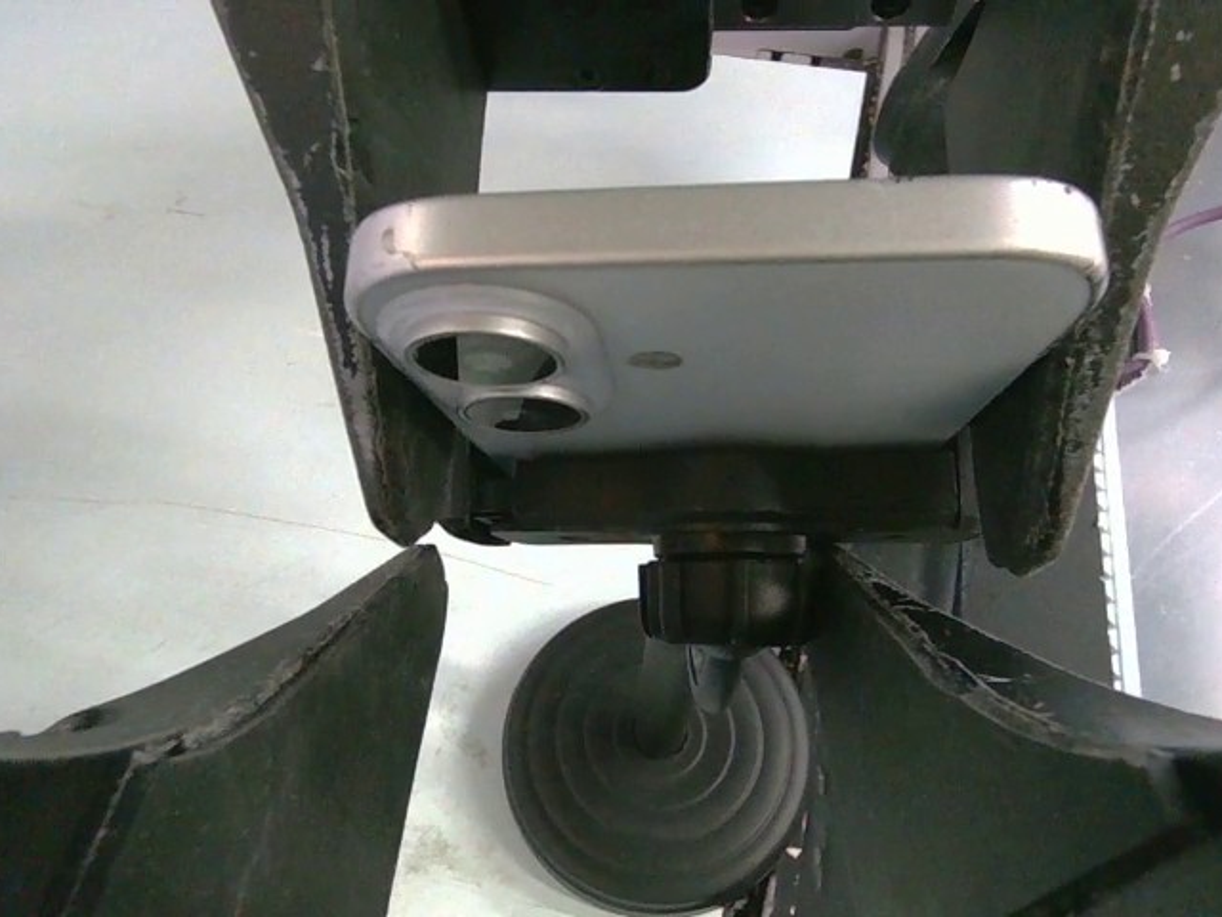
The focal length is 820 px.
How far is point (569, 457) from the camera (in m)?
0.12
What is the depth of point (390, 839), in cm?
11.6
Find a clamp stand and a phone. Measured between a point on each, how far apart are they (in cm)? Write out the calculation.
Clamp stand: pixel (655, 755), depth ≈ 30.0 cm
Phone: pixel (800, 314), depth ≈ 7.9 cm
Offset across the image ≈ 12.2 cm
Depth offset = 30.0 - 7.9 = 22.1 cm
Distance = √(offset across the image² + depth offset²) = √(12.2² + 22.1²) = 25.2 cm
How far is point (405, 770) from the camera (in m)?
0.12
